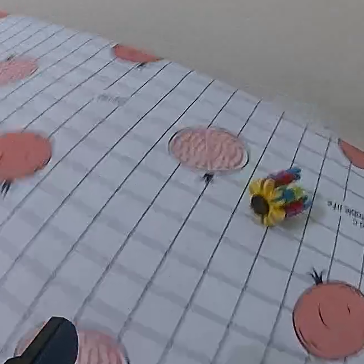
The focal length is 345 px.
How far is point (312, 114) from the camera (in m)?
0.425
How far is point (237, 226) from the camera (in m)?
0.262
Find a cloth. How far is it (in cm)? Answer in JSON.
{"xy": [122, 264], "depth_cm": 22.2}
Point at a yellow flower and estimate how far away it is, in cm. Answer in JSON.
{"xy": [277, 198], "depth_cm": 24.4}
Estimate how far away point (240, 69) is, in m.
0.425
